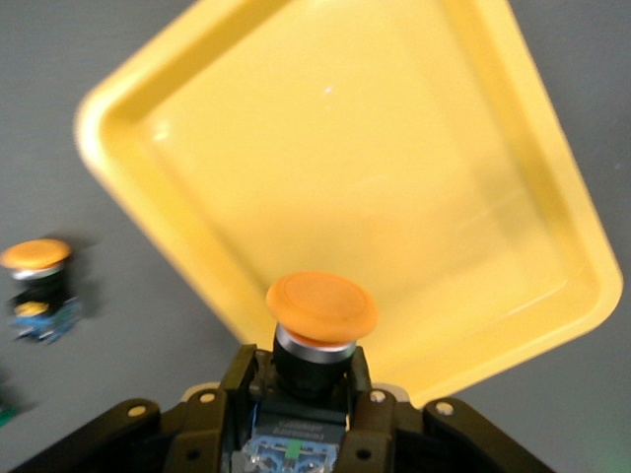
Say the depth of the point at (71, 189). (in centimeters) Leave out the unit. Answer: 29
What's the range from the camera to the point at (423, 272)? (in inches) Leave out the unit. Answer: 12
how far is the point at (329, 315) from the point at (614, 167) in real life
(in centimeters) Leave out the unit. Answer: 27
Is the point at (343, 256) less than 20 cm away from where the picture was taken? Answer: no
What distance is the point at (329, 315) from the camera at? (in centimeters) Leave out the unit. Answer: 13
